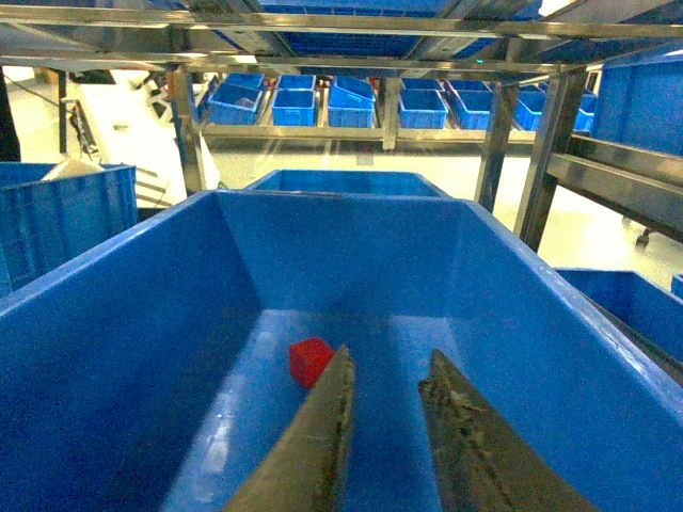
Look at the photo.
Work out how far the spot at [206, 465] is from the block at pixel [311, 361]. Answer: Straight-line distance, the spot at [206, 465] to the block at pixel [311, 361]: 5.2 in.
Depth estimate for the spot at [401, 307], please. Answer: The camera sees the spot at [401, 307] at a depth of 23.2 in.
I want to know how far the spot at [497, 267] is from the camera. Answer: Looking through the camera, the spot at [497, 267] is about 15.7 in away.
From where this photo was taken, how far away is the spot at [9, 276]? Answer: The spot at [9, 276] has a depth from the camera of 23.9 in.
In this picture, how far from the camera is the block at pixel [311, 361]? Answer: From the look of it, the block at pixel [311, 361] is 17.0 in from the camera.
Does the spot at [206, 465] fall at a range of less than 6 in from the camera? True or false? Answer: False
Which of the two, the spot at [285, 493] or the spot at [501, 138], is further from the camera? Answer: Between the spot at [501, 138] and the spot at [285, 493], the one that lies farther from the camera is the spot at [501, 138].
